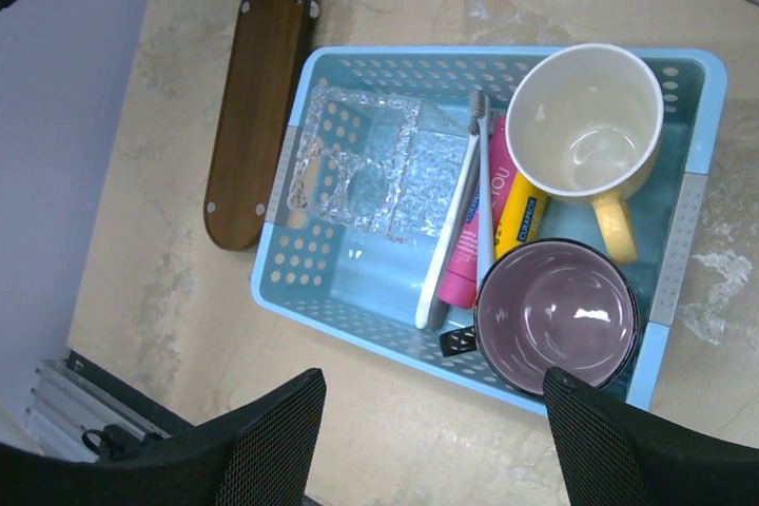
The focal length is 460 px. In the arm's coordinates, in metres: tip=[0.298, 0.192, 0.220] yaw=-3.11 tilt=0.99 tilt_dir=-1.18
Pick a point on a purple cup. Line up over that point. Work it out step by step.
Purple cup: pixel (556, 308)
Going straight down, the gripper lands at: (559, 352)
Gap right in the picture ≈ 0.000 m
Gap up in the picture ≈ 0.028 m
Picture right, in the arm's axes = (cos(yaw), sin(yaw)) = (cos(-3.11), sin(-3.11)) = (-1.000, -0.032)
Picture up, in the arm's axes = (-sin(yaw), cos(yaw)) = (0.032, -1.000)
Move = gap right × picture right + gap up × picture up = 0.000 × (-1.000, -0.032) + 0.028 × (0.032, -1.000) = (0.001, -0.028) m
New position = tip + move = (0.298, 0.192) + (0.001, -0.028) = (0.299, 0.164) m
Length of the move = √(0.001² + (-0.028)²) = 0.028 m
Lined up to begin with (within 0.02 m)? 0.028 ≥ 0.02, so no
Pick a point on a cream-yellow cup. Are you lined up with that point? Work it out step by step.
Cream-yellow cup: pixel (583, 125)
Going straight down, the gripper lands at: (559, 352)
Gap right in the picture ≈ 0.022 m
Gap up in the picture ≈ 0.154 m
Picture right, in the arm's axes = (cos(yaw), sin(yaw)) = (cos(-3.11), sin(-3.11)) = (-1.000, -0.032)
Picture up, in the arm's axes = (-sin(yaw), cos(yaw)) = (0.032, -1.000)
Move = gap right × picture right + gap up × picture up = 0.022 × (-1.000, -0.032) + 0.154 × (0.032, -1.000) = (-0.017, -0.155) m
New position = tip + move = (0.298, 0.192) + (-0.017, -0.155) = (0.281, 0.037) m
Length of the move = √((-0.017)² + (-0.155)²) = 0.156 m
Lined up (within 0.02 m)? 0.156 ≥ 0.02, so no
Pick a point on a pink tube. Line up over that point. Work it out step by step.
Pink tube: pixel (460, 281)
Going straight down, the gripper lands at: (559, 352)
Gap right in the picture ≈ -0.072 m
Gap up in the picture ≈ 0.050 m
Picture right, in the arm's axes = (cos(yaw), sin(yaw)) = (cos(-3.11), sin(-3.11)) = (-1.000, -0.032)
Picture up, in the arm's axes = (-sin(yaw), cos(yaw)) = (0.032, -1.000)
Move = gap right × picture right + gap up × picture up = -0.072 × (-1.000, -0.032) + 0.050 × (0.032, -1.000) = (0.074, -0.048) m
New position = tip + move = (0.298, 0.192) + (0.074, -0.048) = (0.372, 0.144) m
Length of the move = √(0.074² + (-0.048)²) = 0.088 m
Lined up to begin with (within 0.02 m)? 0.088 ≥ 0.02, so no
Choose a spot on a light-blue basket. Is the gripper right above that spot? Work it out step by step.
Light-blue basket: pixel (338, 278)
Going straight down, the gripper lands at: (559, 352)
Gap right in the picture ≈ -0.210 m
Gap up in the picture ≈ 0.065 m
Picture right, in the arm's axes = (cos(yaw), sin(yaw)) = (cos(-3.11), sin(-3.11)) = (-1.000, -0.032)
Picture up, in the arm's axes = (-sin(yaw), cos(yaw)) = (0.032, -1.000)
Move = gap right × picture right + gap up × picture up = -0.210 × (-1.000, -0.032) + 0.065 × (0.032, -1.000) = (0.212, -0.058) m
New position = tip + move = (0.298, 0.192) + (0.212, -0.058) = (0.510, 0.134) m
Length of the move = √(0.212² + (-0.058)²) = 0.220 m
Lined up (within 0.02 m)? 0.220 ≥ 0.02, so no
